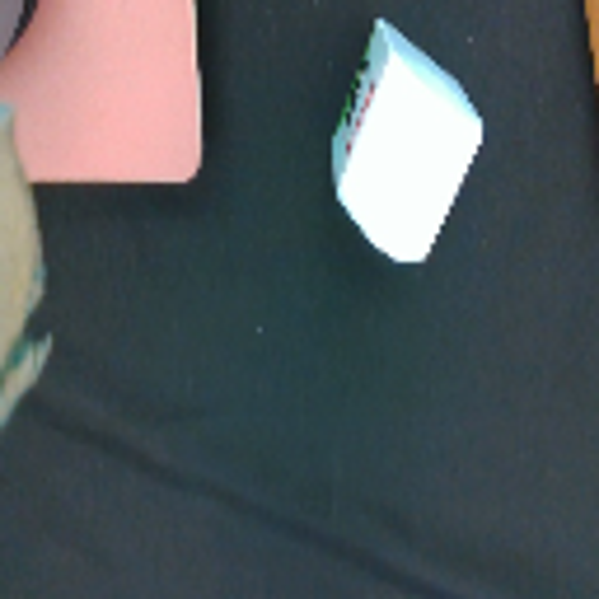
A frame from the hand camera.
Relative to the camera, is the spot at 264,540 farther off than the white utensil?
I can't spot any white utensil.

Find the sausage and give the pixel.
I don't see a sausage.

